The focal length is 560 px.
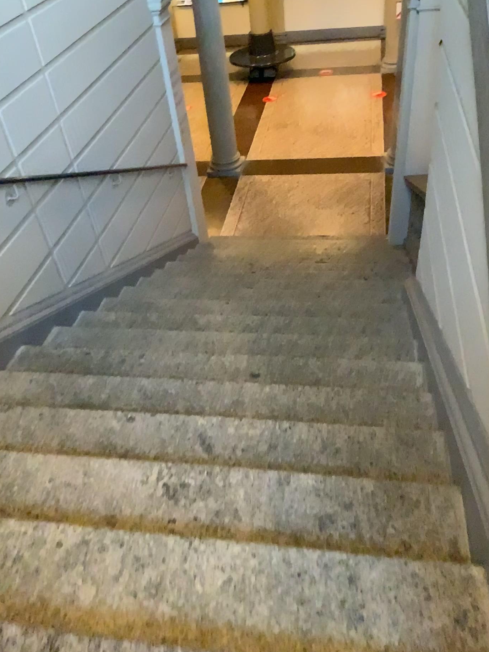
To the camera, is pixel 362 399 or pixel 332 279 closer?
pixel 362 399

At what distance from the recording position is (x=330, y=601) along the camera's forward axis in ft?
4.61

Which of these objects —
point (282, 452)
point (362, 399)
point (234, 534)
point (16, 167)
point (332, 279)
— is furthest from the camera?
point (332, 279)

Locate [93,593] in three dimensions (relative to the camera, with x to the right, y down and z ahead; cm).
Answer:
(-39, 69, 148)

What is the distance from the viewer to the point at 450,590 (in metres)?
1.41

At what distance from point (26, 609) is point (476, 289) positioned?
5.29ft

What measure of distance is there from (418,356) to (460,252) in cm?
105

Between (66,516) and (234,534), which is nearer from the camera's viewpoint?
(234,534)

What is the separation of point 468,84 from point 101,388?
2.03 metres

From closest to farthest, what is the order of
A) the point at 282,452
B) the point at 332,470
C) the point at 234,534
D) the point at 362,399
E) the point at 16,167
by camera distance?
the point at 234,534
the point at 332,470
the point at 282,452
the point at 362,399
the point at 16,167

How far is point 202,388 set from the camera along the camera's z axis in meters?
2.69

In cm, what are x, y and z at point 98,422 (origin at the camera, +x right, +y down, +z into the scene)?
(-61, 41, 239)

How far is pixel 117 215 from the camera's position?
4513mm

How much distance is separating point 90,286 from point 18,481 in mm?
2362

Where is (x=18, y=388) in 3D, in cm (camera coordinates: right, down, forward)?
(-108, 30, 272)

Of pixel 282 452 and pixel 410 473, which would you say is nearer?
pixel 410 473

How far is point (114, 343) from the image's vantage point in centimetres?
333

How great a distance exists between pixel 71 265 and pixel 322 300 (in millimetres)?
1758

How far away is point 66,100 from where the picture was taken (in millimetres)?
3661

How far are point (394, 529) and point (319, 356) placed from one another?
4.66ft

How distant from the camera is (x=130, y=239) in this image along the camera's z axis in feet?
15.8

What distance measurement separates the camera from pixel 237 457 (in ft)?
6.86

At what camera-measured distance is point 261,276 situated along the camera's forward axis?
15.8 feet
